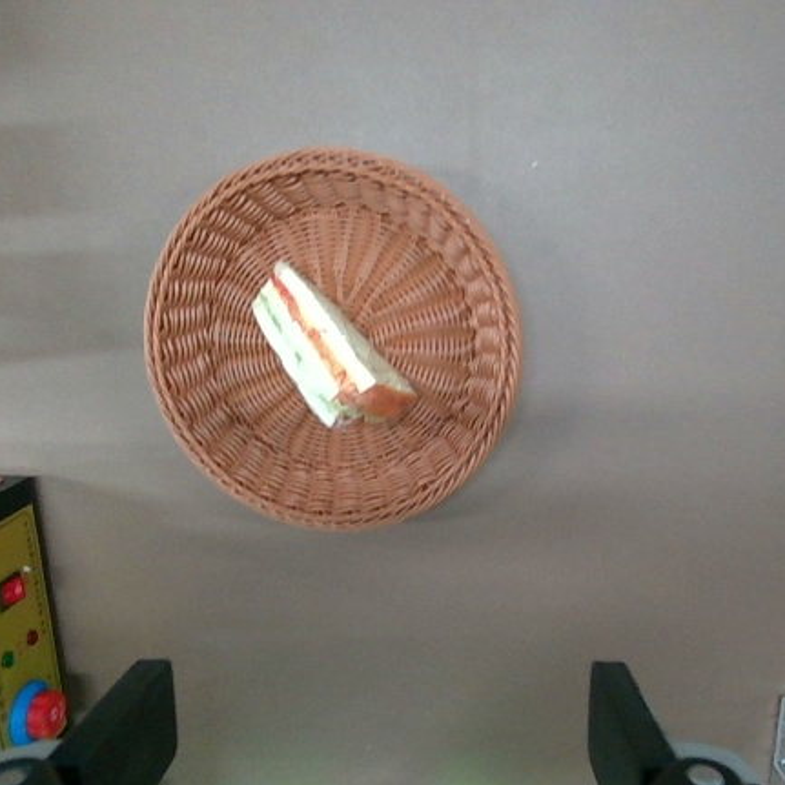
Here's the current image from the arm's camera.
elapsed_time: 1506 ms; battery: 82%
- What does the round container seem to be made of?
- Woven wicker or wicker-like plastic
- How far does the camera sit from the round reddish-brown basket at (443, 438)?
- about 0.592 m
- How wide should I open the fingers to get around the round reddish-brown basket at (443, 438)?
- about 0.292 m
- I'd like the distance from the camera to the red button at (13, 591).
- about 0.607 m
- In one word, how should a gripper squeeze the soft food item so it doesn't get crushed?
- Gently
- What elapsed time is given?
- 1506 ms
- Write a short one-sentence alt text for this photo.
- A sandwich lies in a round woven basket on a grey surface, with two dark gripper fingers at the bottom edge.
